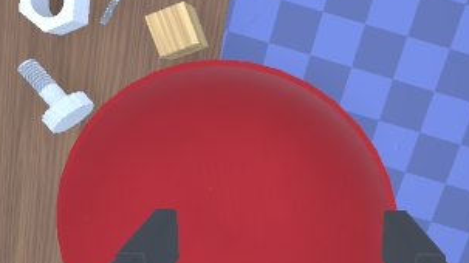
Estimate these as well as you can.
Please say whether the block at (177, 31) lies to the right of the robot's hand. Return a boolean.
false

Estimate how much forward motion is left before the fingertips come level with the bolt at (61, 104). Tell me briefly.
Around 4 inches to go.

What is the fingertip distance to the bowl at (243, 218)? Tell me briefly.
Close to 5 inches.

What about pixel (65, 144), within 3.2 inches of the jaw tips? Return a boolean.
false

